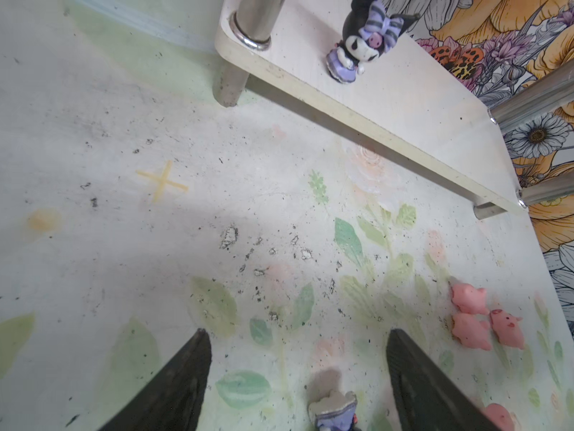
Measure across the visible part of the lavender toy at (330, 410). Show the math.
True span ≈ 3.3 cm
Edge pixels: (308, 410), (355, 410)
Span in the image = 355 - 308 = 47 px
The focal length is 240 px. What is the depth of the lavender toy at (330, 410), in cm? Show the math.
Depth = focal length · true span / span in the image = 240 · 3.3 / 47 = 16.9 cm
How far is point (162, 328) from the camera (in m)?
0.145
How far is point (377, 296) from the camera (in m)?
0.247
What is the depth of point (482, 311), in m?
0.302
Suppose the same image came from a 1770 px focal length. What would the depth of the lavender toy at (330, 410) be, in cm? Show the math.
Depth = focal length · true span / span in the image = 1770 · 3.3 / 47 = 124.3 cm
